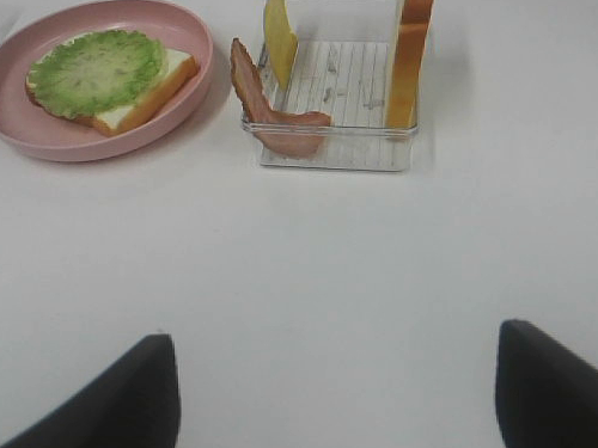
Question: Measure the straight-line distance from the point at (78, 10) to the point at (53, 258). Report lengths in inches. Return JSON.
Answer: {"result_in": 11.0}

Question: Taking depth into account, what's the distance between the point at (311, 77) and the point at (288, 140) in inches? Return JSON.
Answer: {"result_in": 4.5}

Question: What's the distance from my viewpoint to the point at (53, 258) in inches? Return JSON.
Answer: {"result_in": 17.4}

Question: How far off is the point at (288, 140) from whoever took this picture in inches? Return JSON.
Answer: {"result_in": 18.1}

Question: Which one is closer to the lens, the point at (78, 10) or the point at (37, 229), in this image? Return JSON.
Answer: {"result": "point at (37, 229)"}

Question: Is distance camera to the point at (327, 274) smaller than 20 inches? Return JSON.
Answer: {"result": true}

Question: Checking: how far is the point at (561, 53) from my camera right now in inches? Return JSON.
Answer: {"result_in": 21.3}

Question: Estimate the real-world distance between the point at (327, 274) and the point at (37, 229). Report lengths in inches. Return JSON.
Answer: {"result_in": 8.7}

